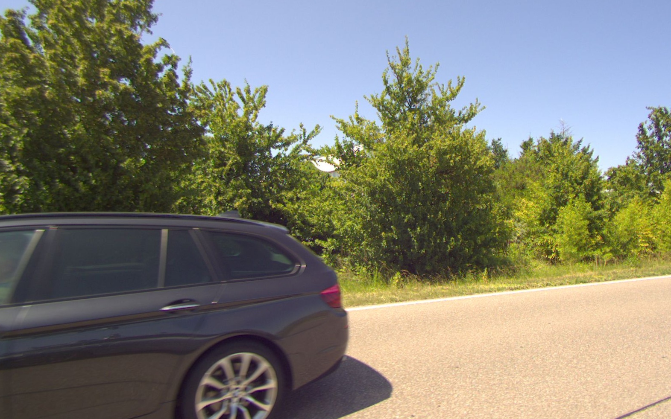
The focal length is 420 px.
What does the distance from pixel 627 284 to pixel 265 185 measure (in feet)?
36.9

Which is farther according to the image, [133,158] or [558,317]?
[133,158]

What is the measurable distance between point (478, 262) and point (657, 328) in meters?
8.66

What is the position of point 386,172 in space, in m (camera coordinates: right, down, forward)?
(1.56, -1.09, 12.90)

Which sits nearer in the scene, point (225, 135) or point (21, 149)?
point (21, 149)

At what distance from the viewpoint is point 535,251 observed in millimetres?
19313

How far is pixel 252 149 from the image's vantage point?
15.5 m

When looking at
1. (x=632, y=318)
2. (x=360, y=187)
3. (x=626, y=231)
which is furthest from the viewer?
(x=626, y=231)

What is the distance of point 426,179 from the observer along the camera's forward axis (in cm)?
1301

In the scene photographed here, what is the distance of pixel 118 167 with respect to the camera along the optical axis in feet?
28.9

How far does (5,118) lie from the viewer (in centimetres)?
782

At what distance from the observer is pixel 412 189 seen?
13.1 meters

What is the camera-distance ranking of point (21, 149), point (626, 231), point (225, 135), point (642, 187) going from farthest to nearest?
point (642, 187) > point (626, 231) > point (225, 135) > point (21, 149)

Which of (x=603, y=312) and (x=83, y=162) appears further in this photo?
(x=83, y=162)

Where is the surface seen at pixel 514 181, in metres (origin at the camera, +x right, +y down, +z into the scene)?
(9.60, -1.44, 22.37)

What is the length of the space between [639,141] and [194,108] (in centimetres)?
2573

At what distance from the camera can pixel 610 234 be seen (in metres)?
17.7

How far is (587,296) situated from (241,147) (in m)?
12.1

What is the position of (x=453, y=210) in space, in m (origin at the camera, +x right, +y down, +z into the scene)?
(3.90, 0.05, 13.75)

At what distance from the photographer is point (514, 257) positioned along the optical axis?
52.0 ft

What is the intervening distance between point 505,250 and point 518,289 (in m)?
8.73

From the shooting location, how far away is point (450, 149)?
12.5 metres

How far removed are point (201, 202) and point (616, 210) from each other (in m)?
20.9
